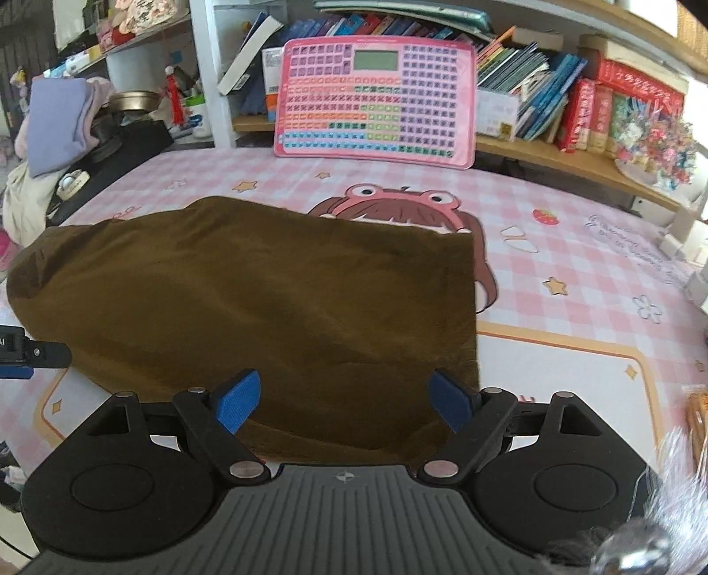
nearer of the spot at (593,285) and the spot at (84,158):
the spot at (593,285)
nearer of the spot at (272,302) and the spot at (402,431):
the spot at (402,431)
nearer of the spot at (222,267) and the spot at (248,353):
the spot at (248,353)
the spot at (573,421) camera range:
71 mm
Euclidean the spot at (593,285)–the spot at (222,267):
352 mm
